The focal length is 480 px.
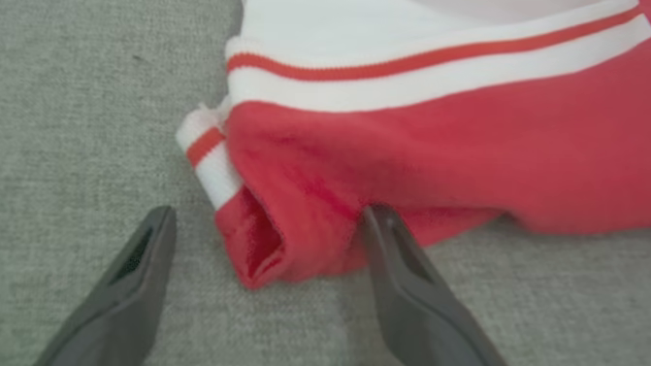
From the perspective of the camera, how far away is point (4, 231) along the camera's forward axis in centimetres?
8.2

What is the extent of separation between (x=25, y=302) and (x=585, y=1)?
166 mm

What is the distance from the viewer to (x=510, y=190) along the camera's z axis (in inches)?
4.19

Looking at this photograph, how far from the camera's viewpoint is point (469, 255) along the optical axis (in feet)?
0.37

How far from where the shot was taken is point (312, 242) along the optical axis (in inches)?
3.57

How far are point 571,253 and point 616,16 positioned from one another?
72mm

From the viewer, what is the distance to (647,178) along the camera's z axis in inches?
4.91

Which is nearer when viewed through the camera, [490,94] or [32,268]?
[32,268]

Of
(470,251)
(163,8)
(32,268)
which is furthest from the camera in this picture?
(163,8)

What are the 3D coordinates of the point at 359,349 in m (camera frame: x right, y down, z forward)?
(0.006, 0.031, 0.092)

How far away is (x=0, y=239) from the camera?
8.1cm

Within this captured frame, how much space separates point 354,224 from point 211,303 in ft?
0.11

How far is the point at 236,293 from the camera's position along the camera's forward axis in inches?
3.54

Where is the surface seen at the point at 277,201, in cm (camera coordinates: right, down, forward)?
(-0.9, 0.3, 8.8)

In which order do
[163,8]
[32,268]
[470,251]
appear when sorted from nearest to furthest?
[32,268] < [470,251] < [163,8]

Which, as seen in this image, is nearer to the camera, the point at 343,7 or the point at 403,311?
the point at 403,311

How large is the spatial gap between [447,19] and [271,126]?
0.08 meters

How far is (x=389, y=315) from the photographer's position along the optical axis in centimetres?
8.4

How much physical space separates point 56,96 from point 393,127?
0.08 meters

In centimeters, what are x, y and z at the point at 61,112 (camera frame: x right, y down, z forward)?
(-6.1, -1.6, 10.2)

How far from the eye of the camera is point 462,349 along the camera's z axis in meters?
0.07

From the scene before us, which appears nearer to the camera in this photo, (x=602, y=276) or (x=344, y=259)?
(x=344, y=259)

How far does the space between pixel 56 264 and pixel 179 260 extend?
22mm
